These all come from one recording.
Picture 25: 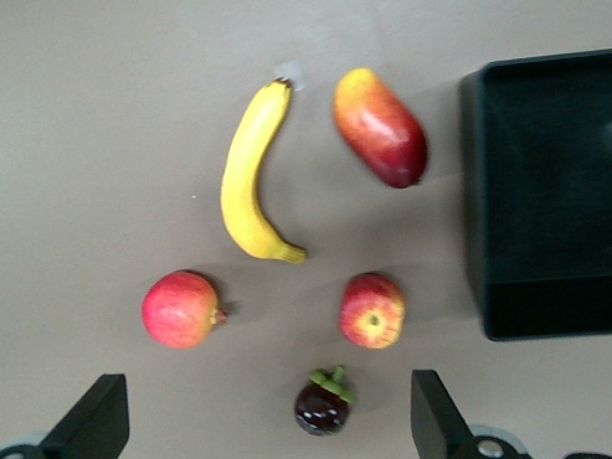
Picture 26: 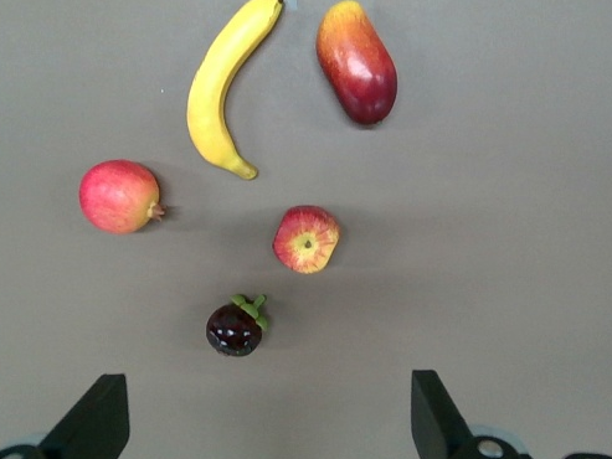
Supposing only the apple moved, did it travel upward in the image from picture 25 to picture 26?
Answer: yes
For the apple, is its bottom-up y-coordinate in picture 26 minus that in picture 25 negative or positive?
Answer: positive
